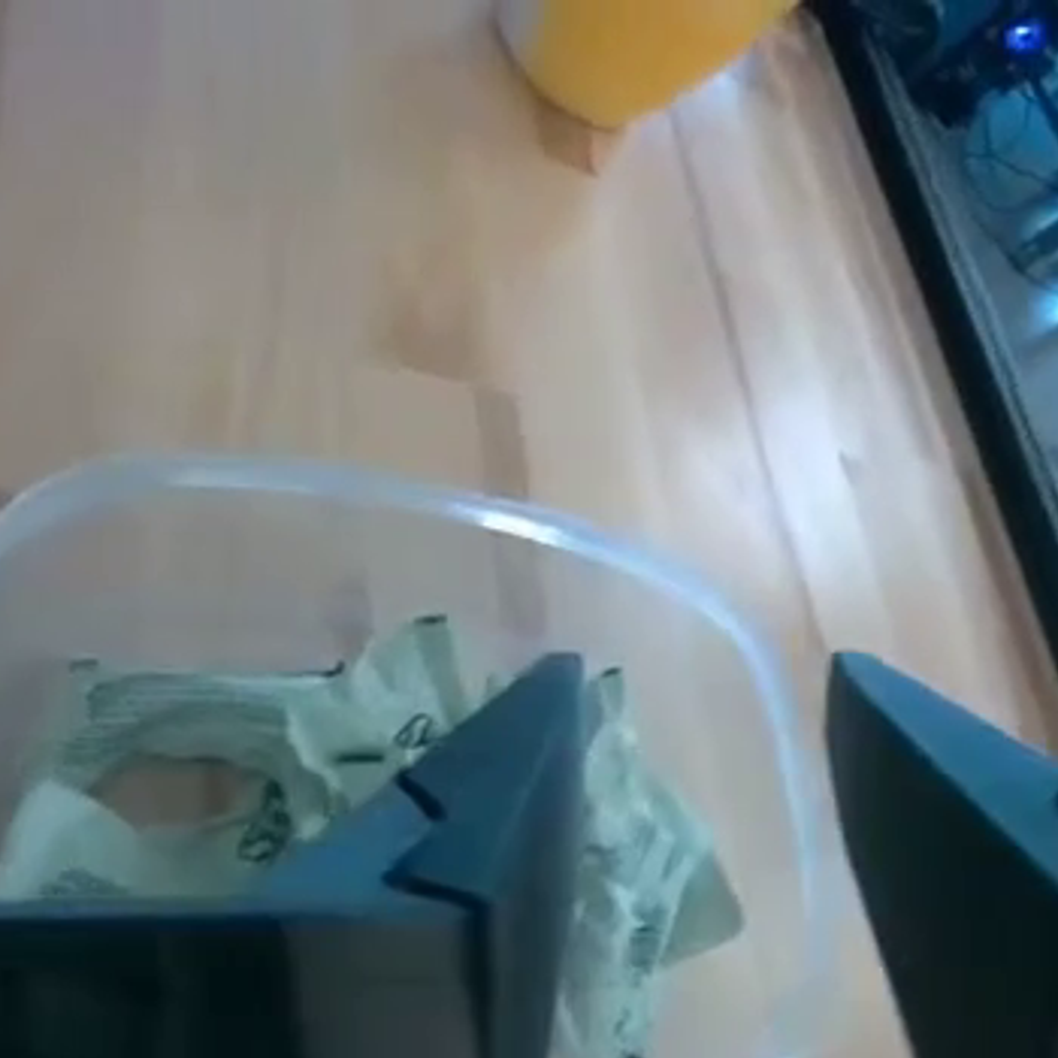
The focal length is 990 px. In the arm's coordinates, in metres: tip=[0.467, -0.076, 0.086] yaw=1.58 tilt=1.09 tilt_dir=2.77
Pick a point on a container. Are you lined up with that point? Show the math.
Container: at (161, 560)
Going straight down, the gripper lands at: (385, 897)
Error right in the image ~ -0.052 m
Error up in the image ~ 0.049 m
Image right, in the arm's axes = (cos(yaw), sin(yaw)) = (cos(1.58), sin(1.58)) = (-0.009, 1.000)
Image up, in the arm's axes = (-sin(yaw), cos(yaw)) = (-1.000, -0.009)
Move = error right * image right + error up * image up = -0.052 * (-0.009, 1.000) + 0.049 * (-1.000, -0.009) = (-0.049, -0.052) m
Target = tip + move = (0.467, -0.076) + (-0.049, -0.052) = (0.418, -0.128) m
Distance to move = sqrt((-0.049)**2 + (-0.052)**2) = 0.071 m
Lined up (within 0.02 m)? 0.071 >= 0.02, so no
